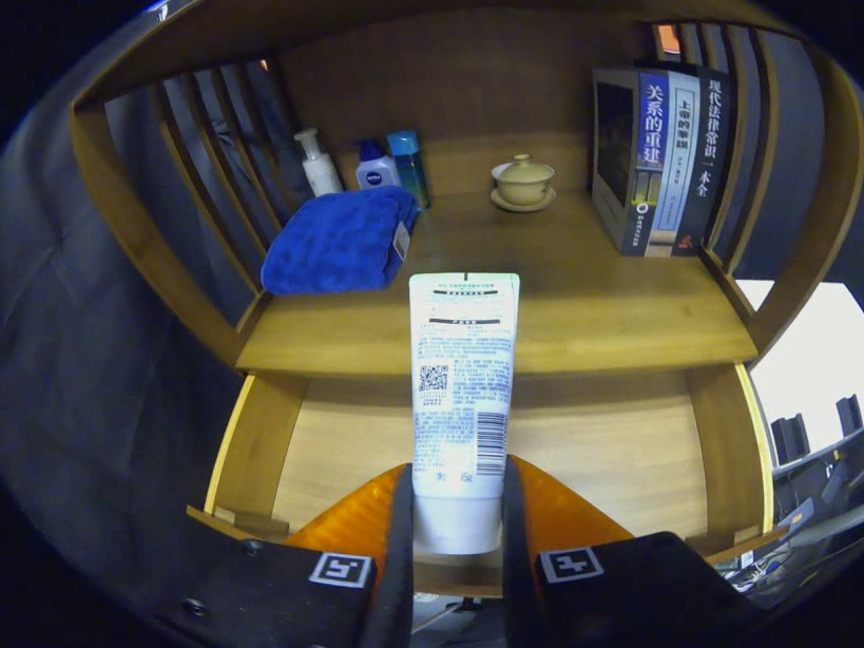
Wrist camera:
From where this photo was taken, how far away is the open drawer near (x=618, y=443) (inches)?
12.8 in
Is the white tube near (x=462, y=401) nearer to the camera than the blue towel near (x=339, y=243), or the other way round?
the white tube
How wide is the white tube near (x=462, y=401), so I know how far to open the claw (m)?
0.034 m
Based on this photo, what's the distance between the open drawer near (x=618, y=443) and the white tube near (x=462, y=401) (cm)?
28.8 cm
